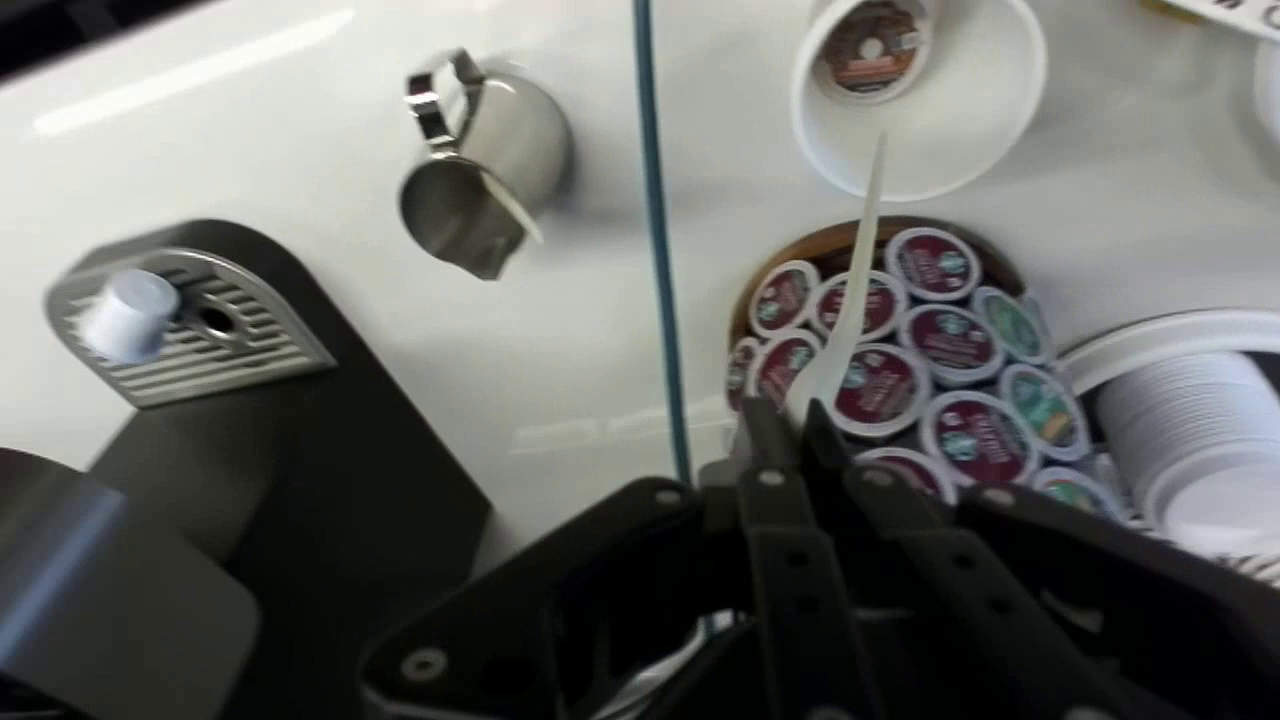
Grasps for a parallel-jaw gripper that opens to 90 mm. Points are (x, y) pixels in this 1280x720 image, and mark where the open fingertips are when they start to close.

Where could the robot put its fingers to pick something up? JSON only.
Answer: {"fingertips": [[398, 137], [551, 236]]}

